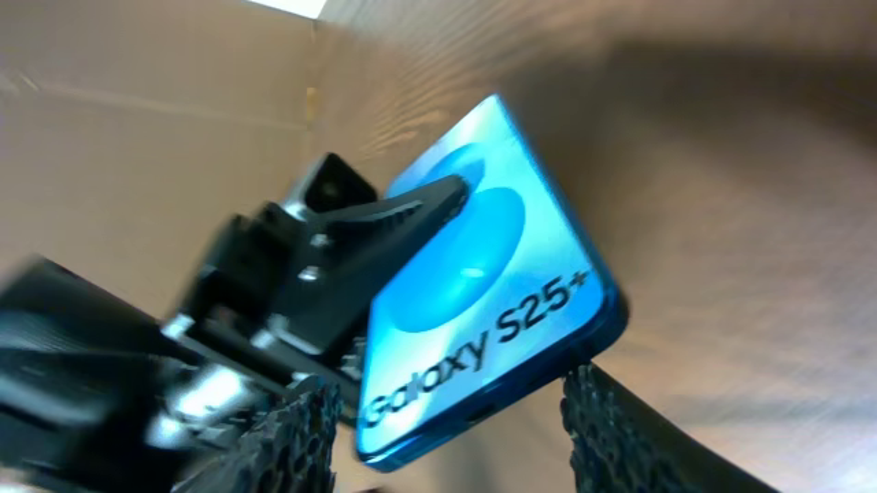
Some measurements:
the phone observed depth:
0.11 meters
the phone lateral side relative to the gripper:
right
fingers-to-phone vertical offset, gripper frame:
0.01 meters up
